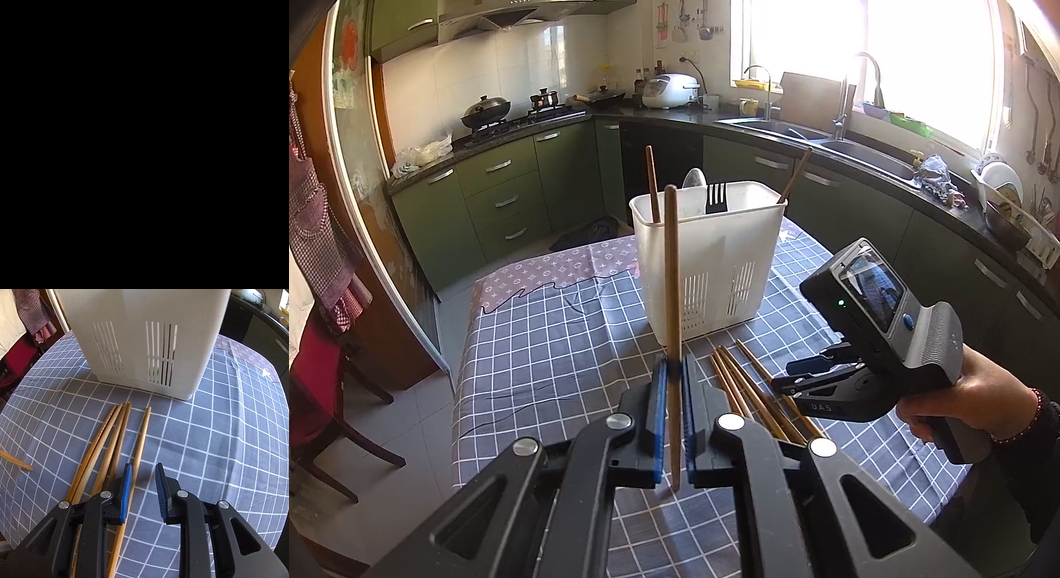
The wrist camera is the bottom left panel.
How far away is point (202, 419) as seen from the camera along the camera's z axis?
0.484 ft

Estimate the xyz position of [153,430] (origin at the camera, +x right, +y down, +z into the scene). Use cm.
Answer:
(0.9, -0.3, 14.6)

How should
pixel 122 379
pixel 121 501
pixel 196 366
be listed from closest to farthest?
pixel 121 501 < pixel 196 366 < pixel 122 379

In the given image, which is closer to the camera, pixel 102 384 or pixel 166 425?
pixel 166 425

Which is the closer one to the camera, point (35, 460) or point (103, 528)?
point (103, 528)

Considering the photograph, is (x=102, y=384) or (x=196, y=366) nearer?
(x=196, y=366)

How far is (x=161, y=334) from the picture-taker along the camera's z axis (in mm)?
84

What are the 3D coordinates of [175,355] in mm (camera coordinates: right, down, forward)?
(26, -65, 100)

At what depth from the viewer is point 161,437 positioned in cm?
14.2

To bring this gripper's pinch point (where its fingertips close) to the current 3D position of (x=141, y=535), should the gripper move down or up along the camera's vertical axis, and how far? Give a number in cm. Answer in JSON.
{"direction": "down", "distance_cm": 6.1}

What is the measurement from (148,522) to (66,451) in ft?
0.394

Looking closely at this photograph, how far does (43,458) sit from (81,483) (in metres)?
0.071

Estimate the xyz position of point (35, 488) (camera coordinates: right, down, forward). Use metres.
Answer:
(-0.142, 0.072, 0.125)

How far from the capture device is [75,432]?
0.151m

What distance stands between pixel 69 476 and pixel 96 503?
8.6 centimetres

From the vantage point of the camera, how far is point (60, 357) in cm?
22.1

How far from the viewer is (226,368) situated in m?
0.180

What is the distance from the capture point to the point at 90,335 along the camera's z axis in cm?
9.9

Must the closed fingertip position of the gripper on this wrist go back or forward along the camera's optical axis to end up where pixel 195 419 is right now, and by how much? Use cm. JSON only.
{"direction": "forward", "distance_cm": 2.0}

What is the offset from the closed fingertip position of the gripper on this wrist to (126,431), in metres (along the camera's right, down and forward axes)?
(-0.017, -0.040, 0.018)

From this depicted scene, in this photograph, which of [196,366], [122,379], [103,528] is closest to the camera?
[103,528]

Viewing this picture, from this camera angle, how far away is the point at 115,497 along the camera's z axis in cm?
7.7

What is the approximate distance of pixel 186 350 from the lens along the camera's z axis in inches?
3.58

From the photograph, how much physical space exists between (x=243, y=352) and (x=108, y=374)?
0.953 ft

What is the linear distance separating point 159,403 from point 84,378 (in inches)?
4.79

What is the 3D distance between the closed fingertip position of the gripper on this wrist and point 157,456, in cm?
2.2

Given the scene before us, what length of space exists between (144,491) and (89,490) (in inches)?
2.23
